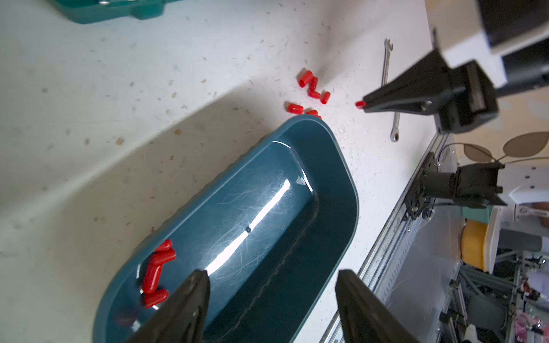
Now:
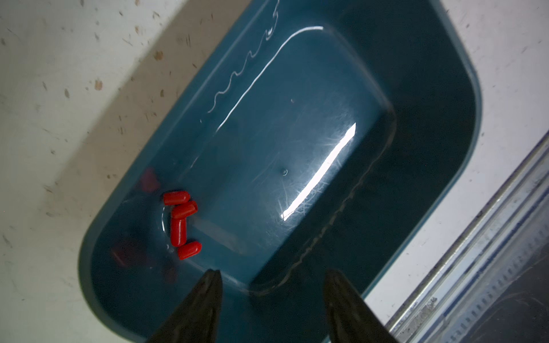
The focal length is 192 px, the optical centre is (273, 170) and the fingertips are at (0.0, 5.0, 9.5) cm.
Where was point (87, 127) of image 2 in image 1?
[95, 171]
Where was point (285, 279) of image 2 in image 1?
[236, 325]
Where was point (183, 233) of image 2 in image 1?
[157, 279]
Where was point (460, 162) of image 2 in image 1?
[351, 233]
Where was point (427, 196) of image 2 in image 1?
[335, 254]
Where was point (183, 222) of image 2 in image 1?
[160, 268]
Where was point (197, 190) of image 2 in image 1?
[178, 239]
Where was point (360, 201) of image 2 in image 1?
[296, 256]
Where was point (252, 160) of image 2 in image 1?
[227, 218]
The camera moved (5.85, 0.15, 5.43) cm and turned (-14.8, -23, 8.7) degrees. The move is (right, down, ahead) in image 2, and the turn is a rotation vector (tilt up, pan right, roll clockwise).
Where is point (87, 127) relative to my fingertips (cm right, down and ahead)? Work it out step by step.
Same point in image 1: (95, 171)
Lens distortion: small
Corrected for the turn = (95, 171) rotated by (14.8, 23, -8.7) degrees = (201, 142)
Disparity in x = 201 - 87 = 114 px
Pixels from centre = 201 - 273 = -72 px
Depth = (focal length × move right - pixels from centre × move ahead) / disparity = (192 × 5.85 - (-72) × 5.43) / 114 = (1123.2 - (-390.96)) / 114 = 1514.16 / 114 = 13.3 cm
Right of the camera ≈ -12.9 cm
Down from the camera ≈ -2.8 cm
From the fingertips = (right, down, depth) - fingertips = (-12.9, -2.8, 13.3) - (0.0, 5.0, 9.5) = (-12.9, -7.8, 3.8) cm
Between the fingers? no
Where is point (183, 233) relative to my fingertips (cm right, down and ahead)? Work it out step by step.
Same point in image 1: (157, 279)
Lens distortion: small
Corrected for the turn = (157, 279) rotated by (14.8, 23, -8.7) degrees = (262, 219)
Disparity in x = 262 - 183 = 79 px
Pixels from centre = 262 - 273 = -11 px
Depth = (focal length × move right - pixels from centre × move ahead) / disparity = (192 × 5.85 - (-11) × 5.43) / 79 = (1123.2 - (-59.73)) / 79 = 1182.93 / 79 = 15.0 cm
Right of the camera ≈ -7.0 cm
Down from the camera ≈ 4.5 cm
From the fingertips = (right, down, depth) - fingertips = (-7.0, 4.5, 15.0) - (0.0, 5.0, 9.5) = (-7.0, -0.5, 5.5) cm
Between the fingers? no
